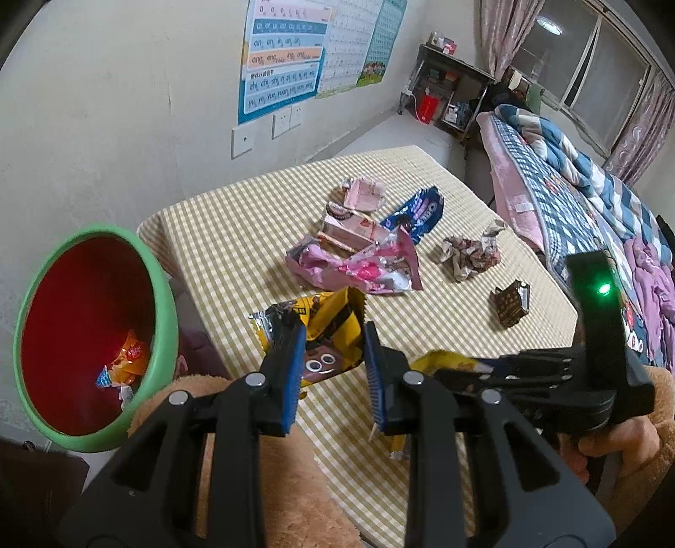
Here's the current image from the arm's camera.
Which lies at the greater depth: the surface at (219,246) or the surface at (451,232)?
Answer: The surface at (451,232)
Please give distance of the surface at (228,190) from the surface at (493,149). I need it in inches. A rough figure will do. Spell it out.
Answer: Forty-six inches
Give me the depth of the surface at (272,248). I need it in inches. A rough figure will do. Spell it out.
Answer: Eleven inches
What's the z-distance of the surface at (493,149) from the camera? I need it in inches. A rough figure will do. Spell it out.
Answer: Thirty-eight inches
whether the surface at (228,190) is farther from the viewer than the surface at (417,81)
Answer: No
camera to the surface at (403,266) distance pls
I need it in inches. A rough figure will do. Spell it out.
Answer: Eleven inches
What's the distance between the surface at (219,246) and the surface at (403,266)? I need it in inches. A rough figure will do. Spell it out.
Answer: Eight inches
Report the point-to-point distance between the surface at (451,232) and the surface at (417,81). I need it in inches. A rough figure will do. Spell it out.
Answer: Ninety inches
